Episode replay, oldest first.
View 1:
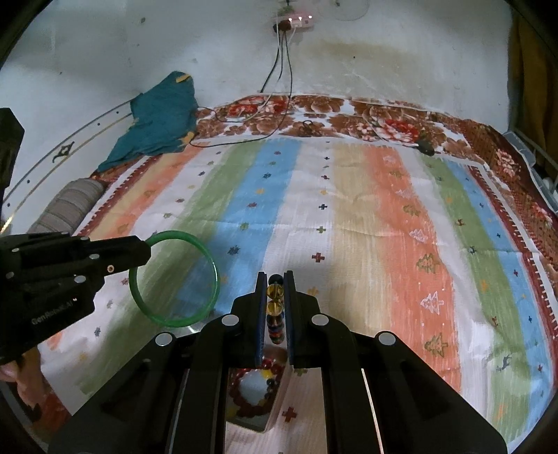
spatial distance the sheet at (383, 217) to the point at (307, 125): 507 millimetres.
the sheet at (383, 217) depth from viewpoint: 377 millimetres.
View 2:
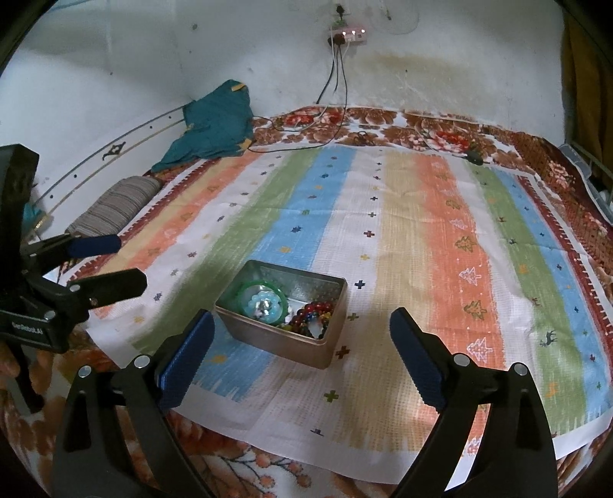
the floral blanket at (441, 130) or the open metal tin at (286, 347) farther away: The floral blanket.
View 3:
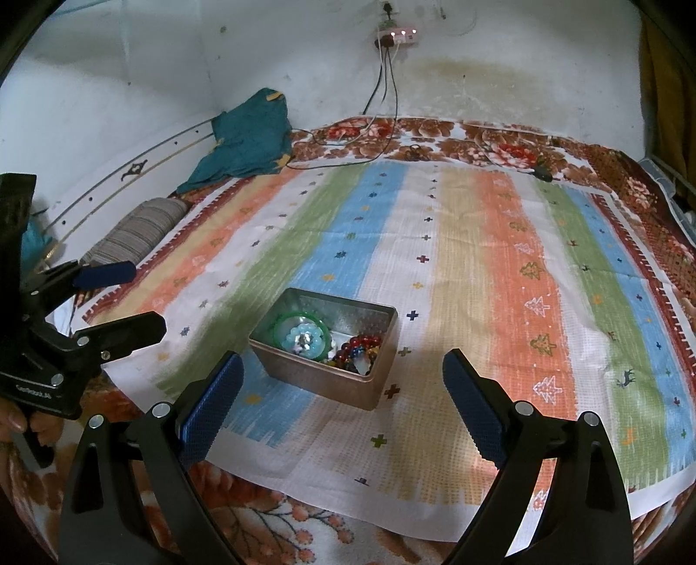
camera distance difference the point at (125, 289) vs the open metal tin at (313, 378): 231 millimetres.
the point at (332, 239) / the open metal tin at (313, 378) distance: 310 millimetres.
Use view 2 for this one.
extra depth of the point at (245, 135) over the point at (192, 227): 419 millimetres.
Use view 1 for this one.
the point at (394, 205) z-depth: 397 millimetres.
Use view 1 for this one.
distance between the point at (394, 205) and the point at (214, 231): 365 millimetres.
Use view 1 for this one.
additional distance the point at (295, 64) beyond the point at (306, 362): 669 millimetres.
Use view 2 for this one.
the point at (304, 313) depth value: 315 millimetres.
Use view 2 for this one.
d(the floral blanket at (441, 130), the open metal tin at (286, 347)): 948 millimetres.
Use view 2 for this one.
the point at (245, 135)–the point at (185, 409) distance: 1021 millimetres.
